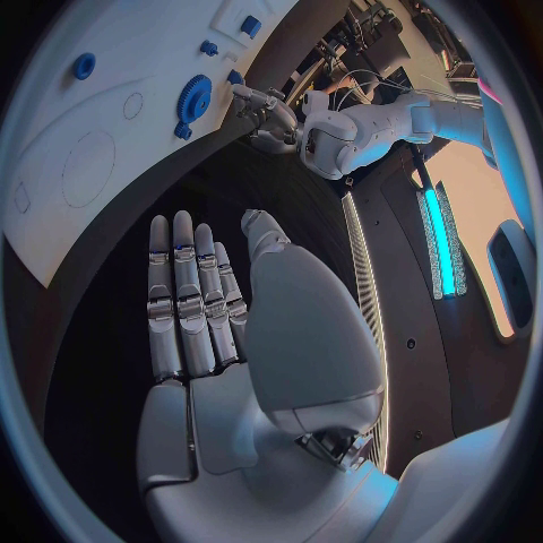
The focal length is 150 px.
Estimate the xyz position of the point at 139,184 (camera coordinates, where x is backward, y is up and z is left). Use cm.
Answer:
(-16.4, 10.2, 18.8)

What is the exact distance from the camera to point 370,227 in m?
1.777

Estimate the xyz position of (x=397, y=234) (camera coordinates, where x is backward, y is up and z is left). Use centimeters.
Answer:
(-136.3, 33.7, -150.0)

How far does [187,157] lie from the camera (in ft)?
0.850

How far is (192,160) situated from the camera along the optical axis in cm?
28.9

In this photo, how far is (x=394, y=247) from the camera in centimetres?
135.5

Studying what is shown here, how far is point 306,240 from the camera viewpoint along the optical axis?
1118mm

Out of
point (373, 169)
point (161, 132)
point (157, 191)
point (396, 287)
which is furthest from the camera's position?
point (373, 169)

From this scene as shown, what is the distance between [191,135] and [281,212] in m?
0.854

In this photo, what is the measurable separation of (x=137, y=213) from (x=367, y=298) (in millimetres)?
1773

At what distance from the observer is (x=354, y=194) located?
93.15 inches

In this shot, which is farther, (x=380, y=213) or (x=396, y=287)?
(x=380, y=213)

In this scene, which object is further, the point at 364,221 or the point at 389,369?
the point at 364,221

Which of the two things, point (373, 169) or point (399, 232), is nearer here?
point (399, 232)

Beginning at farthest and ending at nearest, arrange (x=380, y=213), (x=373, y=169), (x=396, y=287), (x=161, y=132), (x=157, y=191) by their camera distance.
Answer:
(x=373, y=169) > (x=380, y=213) > (x=396, y=287) > (x=157, y=191) > (x=161, y=132)

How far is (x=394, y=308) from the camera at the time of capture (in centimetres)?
112.8

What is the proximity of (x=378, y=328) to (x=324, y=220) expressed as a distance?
103.5 cm

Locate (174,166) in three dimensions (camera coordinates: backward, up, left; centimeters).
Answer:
(-23.5, 16.0, 17.8)

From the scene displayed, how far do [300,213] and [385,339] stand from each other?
1193 millimetres

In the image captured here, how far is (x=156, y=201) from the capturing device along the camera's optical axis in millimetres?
247

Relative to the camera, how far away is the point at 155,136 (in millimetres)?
134

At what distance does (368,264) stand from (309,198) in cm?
94.9

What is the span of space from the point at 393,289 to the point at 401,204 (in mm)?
961
